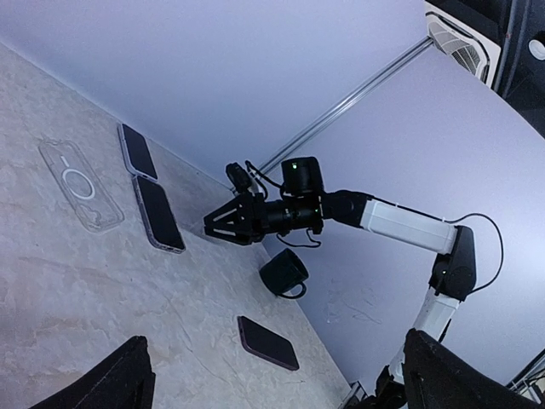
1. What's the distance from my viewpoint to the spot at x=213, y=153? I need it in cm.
87.0 centimeters
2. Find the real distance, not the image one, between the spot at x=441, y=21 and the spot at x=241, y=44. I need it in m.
2.350 meters
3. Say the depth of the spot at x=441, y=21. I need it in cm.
197.4 centimeters
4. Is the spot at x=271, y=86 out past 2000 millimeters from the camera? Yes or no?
No
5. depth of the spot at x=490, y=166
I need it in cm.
73.7 centimeters
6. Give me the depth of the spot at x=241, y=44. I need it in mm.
642 millimeters
